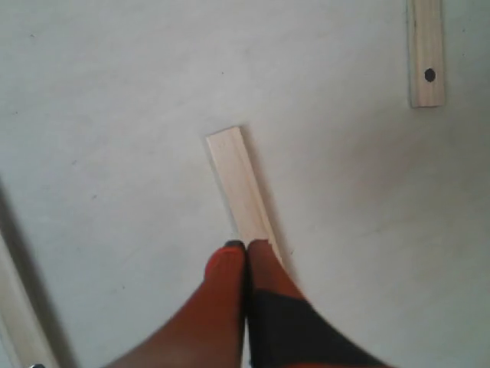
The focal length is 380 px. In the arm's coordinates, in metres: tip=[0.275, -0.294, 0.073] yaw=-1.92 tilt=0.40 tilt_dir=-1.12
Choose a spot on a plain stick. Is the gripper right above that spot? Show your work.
Plain stick: at (239, 179)
Spot straight below the gripper: (204, 218)
Offset right in the picture ~ 0.018 m
Offset up in the picture ~ 0.019 m
Picture right, in the arm's axes = (cos(yaw), sin(yaw)) = (cos(-1.92), sin(-1.92)) = (-0.342, -0.940)
Picture up, in the arm's axes = (-sin(yaw), cos(yaw)) = (0.940, -0.342)
Move = offset right * picture right + offset up * picture up = 0.018 * (-0.342, -0.940) + 0.019 * (0.940, -0.342) = (0.012, -0.023) m
Target = tip + move = (0.275, -0.294) + (0.012, -0.023) = (0.287, -0.317) m
Distance to move = sqrt(0.012**2 + (-0.023)**2) = 0.026 m
Lined up (within 0.02 m)? 0.026 >= 0.02, so no
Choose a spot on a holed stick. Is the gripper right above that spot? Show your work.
Holed stick: at (426, 46)
Spot straight below the gripper: (204, 218)
Offset right in the picture ~ 0.124 m
Offset up in the picture ~ 0.092 m
Picture right, in the arm's axes = (cos(yaw), sin(yaw)) = (cos(-1.92), sin(-1.92)) = (-0.342, -0.940)
Picture up, in the arm's axes = (-sin(yaw), cos(yaw)) = (0.940, -0.342)
Move = offset right * picture right + offset up * picture up = 0.124 * (-0.342, -0.940) + 0.092 * (0.940, -0.342) = (0.044, -0.148) m
Target = tip + move = (0.275, -0.294) + (0.044, -0.148) = (0.319, -0.442) m
Distance to move = sqrt(0.044**2 + (-0.148)**2) = 0.154 m
Lined up (within 0.02 m)? 0.154 >= 0.02, so no
